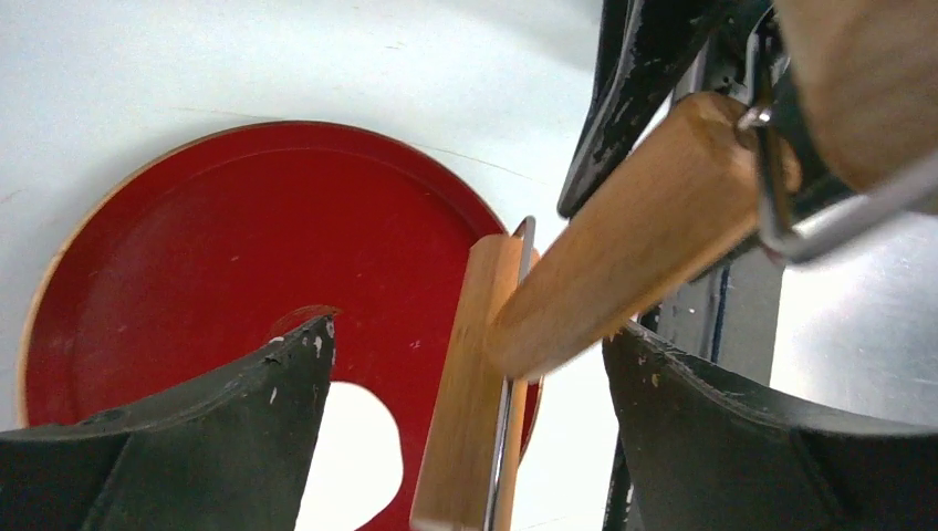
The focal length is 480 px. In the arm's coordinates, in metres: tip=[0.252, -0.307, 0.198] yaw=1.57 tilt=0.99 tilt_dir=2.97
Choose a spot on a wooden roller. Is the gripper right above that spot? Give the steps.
Wooden roller: at (666, 216)
Going straight down, the gripper lands at: (467, 326)
Offset right in the picture ≈ 0.004 m
Offset up in the picture ≈ 0.017 m
Picture right, in the arm's axes = (cos(yaw), sin(yaw)) = (cos(1.57), sin(1.57)) = (0.001, 1.000)
Picture up, in the arm's axes = (-sin(yaw), cos(yaw)) = (-1.000, 0.001)
Move = offset right · picture right + offset up · picture up = 0.004 · (0.001, 1.000) + 0.017 · (-1.000, 0.001) = (-0.017, 0.004) m
Goal = tip + move = (0.252, -0.307) + (-0.017, 0.004) = (0.235, -0.303) m
Length of the move = √((-0.017)² + 0.004²) = 0.017 m
Lined up (within 0.02 m)? 0.017 < 0.02, so yes
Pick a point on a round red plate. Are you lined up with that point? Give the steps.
Round red plate: at (294, 218)
Going straight down, the gripper lands at: (467, 326)
Offset right in the picture ≈ -0.073 m
Offset up in the picture ≈ 0.068 m
Picture right, in the arm's axes = (cos(yaw), sin(yaw)) = (cos(1.57), sin(1.57)) = (0.001, 1.000)
Picture up, in the arm's axes = (-sin(yaw), cos(yaw)) = (-1.000, 0.001)
Move = offset right · picture right + offset up · picture up = -0.073 · (0.001, 1.000) + 0.068 · (-1.000, 0.001) = (-0.068, -0.073) m
Goal = tip + move = (0.252, -0.307) + (-0.068, -0.073) = (0.184, -0.380) m
Length of the move = √((-0.068)² + (-0.073)²) = 0.100 m
Lined up (within 0.02 m)? 0.100 ≥ 0.02, so no
